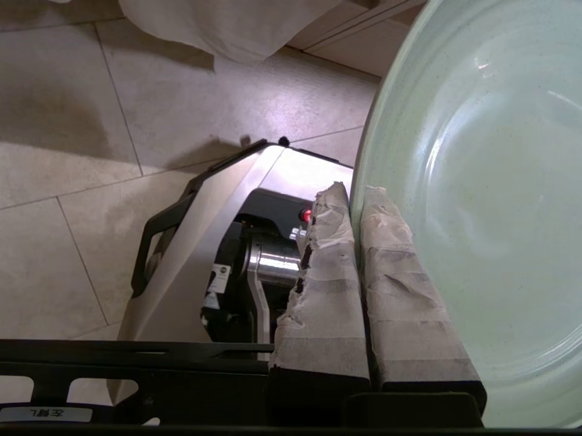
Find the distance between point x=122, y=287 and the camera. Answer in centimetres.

around 96.0 cm

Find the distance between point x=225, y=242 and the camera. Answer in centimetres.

around 77.1 cm

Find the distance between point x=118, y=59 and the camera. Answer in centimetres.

around 85.1 cm

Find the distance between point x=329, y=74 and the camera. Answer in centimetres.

around 97.8 cm

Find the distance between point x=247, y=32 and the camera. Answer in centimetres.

around 64.6 cm

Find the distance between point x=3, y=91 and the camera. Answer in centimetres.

around 80.6 cm

